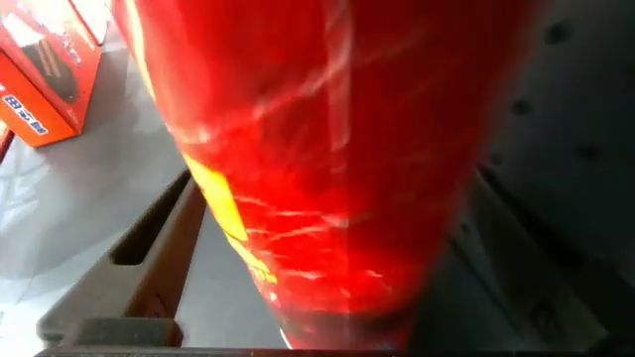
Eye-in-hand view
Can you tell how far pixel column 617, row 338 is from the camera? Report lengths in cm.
6.3 centimeters
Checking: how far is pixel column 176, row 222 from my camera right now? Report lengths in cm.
9.0 centimeters
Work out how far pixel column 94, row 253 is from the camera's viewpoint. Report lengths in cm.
20.7 centimeters
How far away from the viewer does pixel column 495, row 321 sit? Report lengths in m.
0.153 meters
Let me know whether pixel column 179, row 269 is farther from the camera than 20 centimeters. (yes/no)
no
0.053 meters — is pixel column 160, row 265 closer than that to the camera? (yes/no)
no
